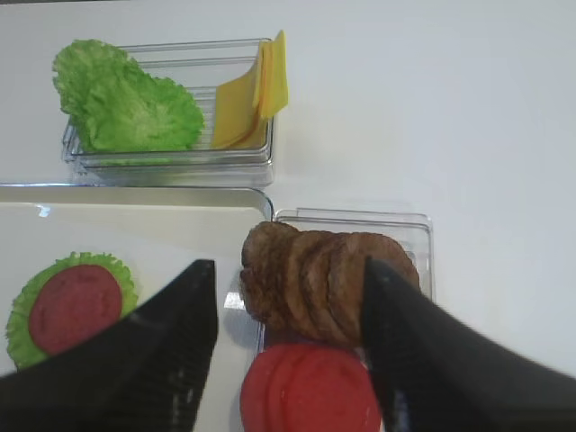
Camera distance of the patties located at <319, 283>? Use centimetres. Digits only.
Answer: 34.2
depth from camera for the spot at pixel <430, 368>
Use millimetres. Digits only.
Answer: 69
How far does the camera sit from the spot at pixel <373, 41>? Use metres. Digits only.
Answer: 0.522
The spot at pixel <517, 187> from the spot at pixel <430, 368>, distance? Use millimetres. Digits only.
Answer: 403
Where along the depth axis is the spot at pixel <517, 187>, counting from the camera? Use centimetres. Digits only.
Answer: 41.9
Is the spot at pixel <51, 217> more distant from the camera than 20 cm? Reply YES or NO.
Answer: YES
